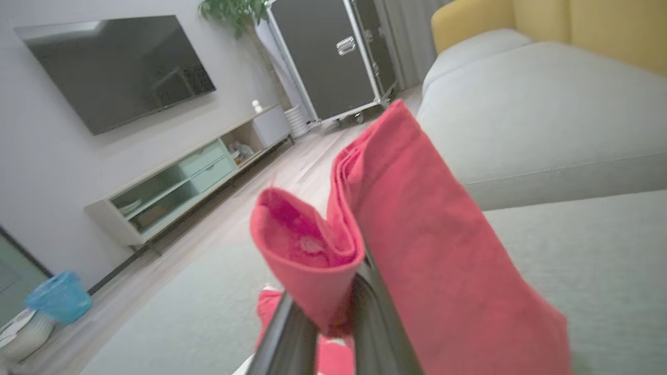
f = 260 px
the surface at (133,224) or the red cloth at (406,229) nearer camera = the red cloth at (406,229)
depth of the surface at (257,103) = 2.89m
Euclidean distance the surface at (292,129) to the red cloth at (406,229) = 3.10m
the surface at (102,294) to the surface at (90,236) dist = 0.40m
